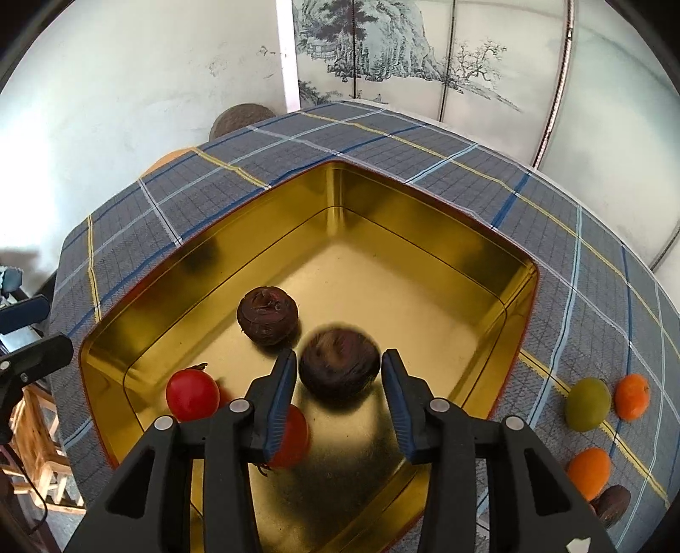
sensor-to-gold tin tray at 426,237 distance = 18.3 centimeters
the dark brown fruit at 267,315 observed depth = 14.0 centimeters
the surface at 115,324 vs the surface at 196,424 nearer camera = the surface at 196,424
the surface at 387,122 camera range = 38.9 centimeters
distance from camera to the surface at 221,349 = 15.2 centimeters
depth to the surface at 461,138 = 36.0 centimeters
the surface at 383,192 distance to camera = 18.2 centimeters
